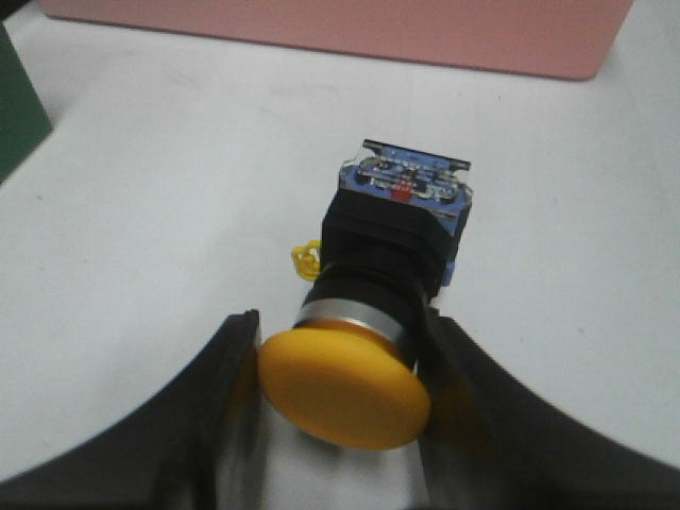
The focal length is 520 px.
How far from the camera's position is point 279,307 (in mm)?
170

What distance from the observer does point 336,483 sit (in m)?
0.14

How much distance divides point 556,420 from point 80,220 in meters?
0.18

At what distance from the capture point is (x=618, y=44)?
0.932 feet

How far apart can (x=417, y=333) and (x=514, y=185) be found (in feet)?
0.38

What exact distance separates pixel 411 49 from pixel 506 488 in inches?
8.86

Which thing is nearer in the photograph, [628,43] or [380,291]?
[380,291]

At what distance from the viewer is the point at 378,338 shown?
0.11 metres

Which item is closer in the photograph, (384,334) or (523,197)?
(384,334)

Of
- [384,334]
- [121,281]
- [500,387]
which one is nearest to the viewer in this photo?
[500,387]

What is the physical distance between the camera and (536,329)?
0.547ft

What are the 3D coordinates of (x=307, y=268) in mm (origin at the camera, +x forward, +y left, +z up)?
(168, 11, -12)

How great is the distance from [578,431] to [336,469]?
0.260ft

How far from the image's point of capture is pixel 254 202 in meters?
0.20

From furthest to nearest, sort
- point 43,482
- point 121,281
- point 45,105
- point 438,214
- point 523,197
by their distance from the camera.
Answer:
point 45,105
point 523,197
point 121,281
point 438,214
point 43,482

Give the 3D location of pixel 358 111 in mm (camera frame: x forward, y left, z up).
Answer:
(243, -8, 56)

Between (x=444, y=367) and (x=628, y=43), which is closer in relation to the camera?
(x=444, y=367)

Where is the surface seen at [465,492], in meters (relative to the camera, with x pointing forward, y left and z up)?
(0.088, -0.021, -0.044)

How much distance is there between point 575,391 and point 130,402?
12.8cm

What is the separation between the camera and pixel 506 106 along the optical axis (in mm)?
245

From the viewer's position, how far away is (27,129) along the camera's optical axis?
21.0cm

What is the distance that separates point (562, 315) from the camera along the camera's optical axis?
17.1 centimetres

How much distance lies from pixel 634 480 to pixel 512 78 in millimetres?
230
